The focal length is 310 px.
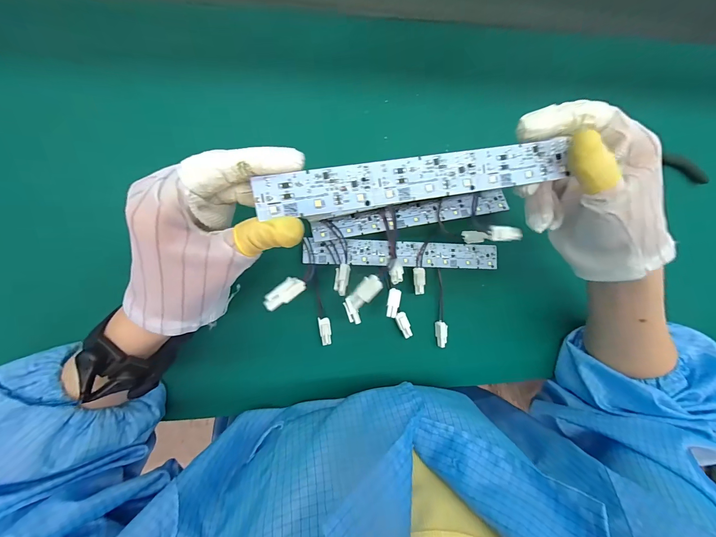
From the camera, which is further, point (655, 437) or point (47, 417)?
point (655, 437)

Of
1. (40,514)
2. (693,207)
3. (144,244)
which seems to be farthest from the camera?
(693,207)

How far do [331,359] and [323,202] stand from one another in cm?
18.7

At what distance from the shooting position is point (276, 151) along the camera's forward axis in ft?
0.53

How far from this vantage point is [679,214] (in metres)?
0.60

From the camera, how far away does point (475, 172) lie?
0.603 ft

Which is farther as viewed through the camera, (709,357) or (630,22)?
(630,22)

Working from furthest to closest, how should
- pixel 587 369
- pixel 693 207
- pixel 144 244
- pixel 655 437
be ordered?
pixel 693 207 > pixel 587 369 > pixel 655 437 > pixel 144 244

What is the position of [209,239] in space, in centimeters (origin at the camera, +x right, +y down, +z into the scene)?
(-8.1, -1.5, 16.8)

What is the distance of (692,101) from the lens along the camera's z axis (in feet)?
1.69

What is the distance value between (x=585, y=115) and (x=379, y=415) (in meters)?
0.24

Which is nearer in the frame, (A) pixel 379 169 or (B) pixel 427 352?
(A) pixel 379 169

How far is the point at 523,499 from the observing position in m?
0.18

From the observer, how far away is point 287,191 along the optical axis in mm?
167

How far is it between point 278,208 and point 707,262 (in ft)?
2.67

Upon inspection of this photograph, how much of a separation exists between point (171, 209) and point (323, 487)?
18.6 centimetres

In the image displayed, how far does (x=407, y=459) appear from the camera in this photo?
6.80 inches

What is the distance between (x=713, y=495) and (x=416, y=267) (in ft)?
0.89

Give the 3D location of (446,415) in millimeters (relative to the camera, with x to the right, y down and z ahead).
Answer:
(69, 114, 242)

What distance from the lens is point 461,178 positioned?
0.601 feet

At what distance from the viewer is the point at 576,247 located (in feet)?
0.79

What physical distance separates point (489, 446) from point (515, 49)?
0.51 m

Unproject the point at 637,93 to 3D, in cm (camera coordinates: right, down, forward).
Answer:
(52.6, -32.9, 58.5)
